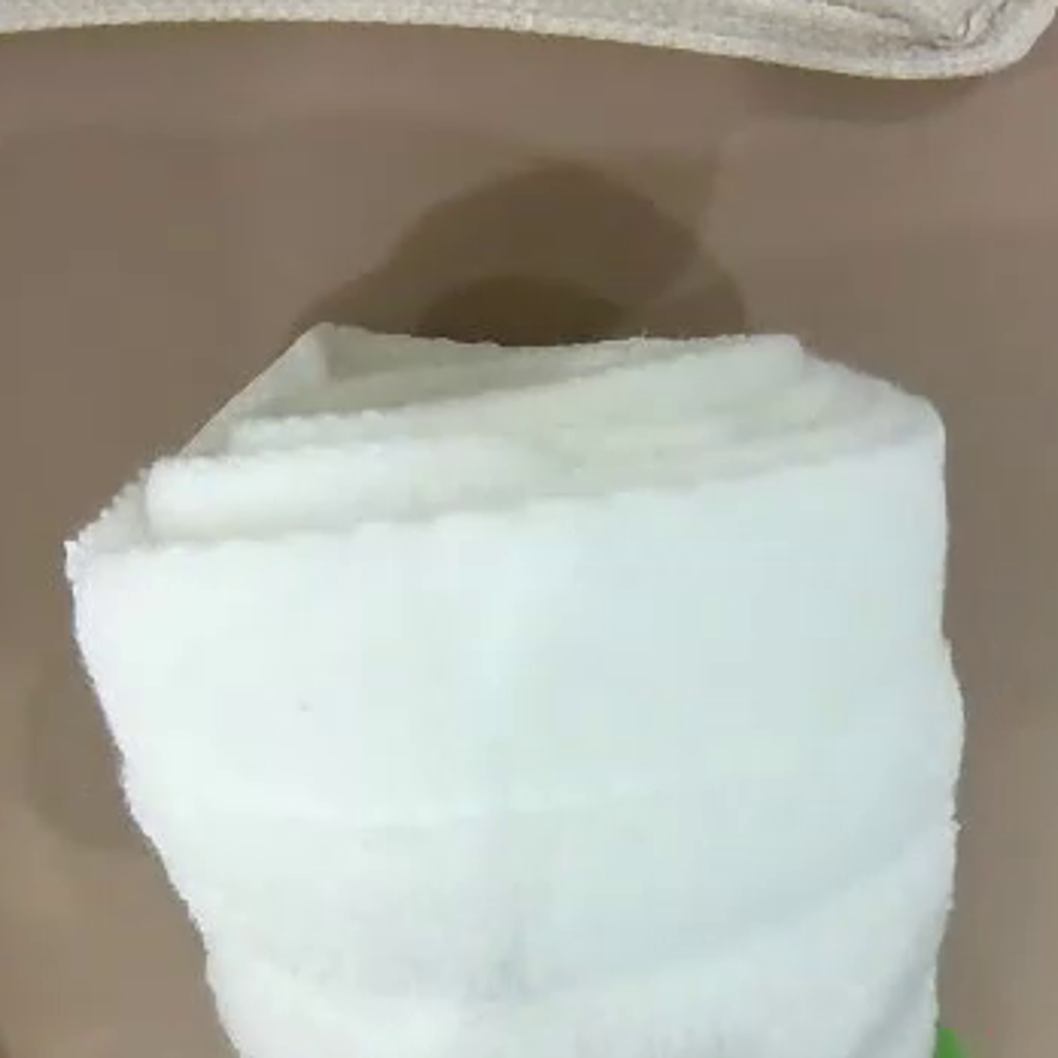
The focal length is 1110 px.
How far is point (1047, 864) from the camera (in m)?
0.163
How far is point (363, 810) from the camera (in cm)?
7.7
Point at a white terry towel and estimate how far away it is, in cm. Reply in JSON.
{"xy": [521, 670], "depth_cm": 7.4}
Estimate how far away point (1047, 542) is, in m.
0.143
